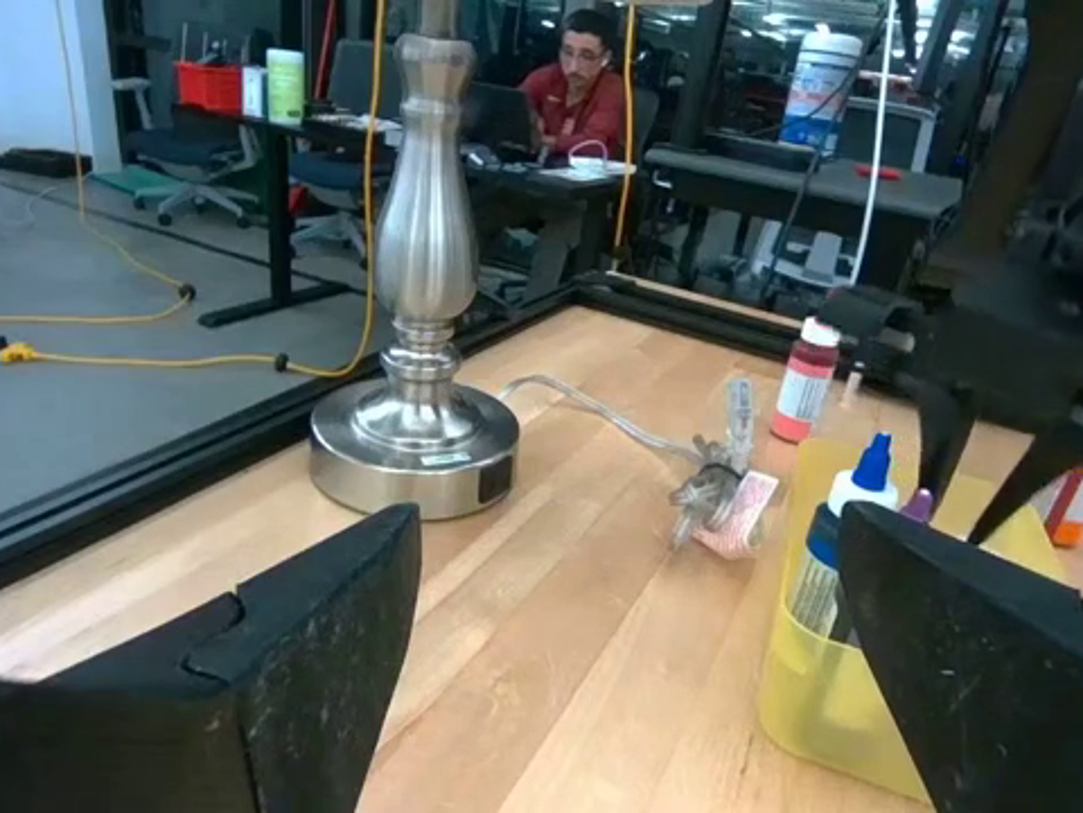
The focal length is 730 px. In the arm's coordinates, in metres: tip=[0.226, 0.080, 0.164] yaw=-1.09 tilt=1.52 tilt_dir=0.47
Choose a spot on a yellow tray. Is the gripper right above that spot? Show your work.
Yellow tray: at (820, 698)
Where the gripper would land: below the image
Error right in the image ≈ 0.106 m
Error up in the image ≈ 0.114 m
Image right, in the arm's axes = (cos(yaw), sin(yaw)) = (cos(-1.09), sin(-1.09)) = (0.462, -0.887)
Image up, in the arm's axes = (-sin(yaw), cos(yaw)) = (0.887, 0.462)
Move = error right * image right + error up * image up = 0.106 * (0.462, -0.887) + 0.114 * (0.887, 0.462) = (0.150, -0.041) m
Goal = tip + move = (0.226, 0.080) + (0.150, -0.041) = (0.376, 0.039) m
Length of the move = sqrt(0.150^2 + (-0.041)^2) = 0.156 m
Lined up (within 0.02 m)? 0.156 >= 0.02, so no
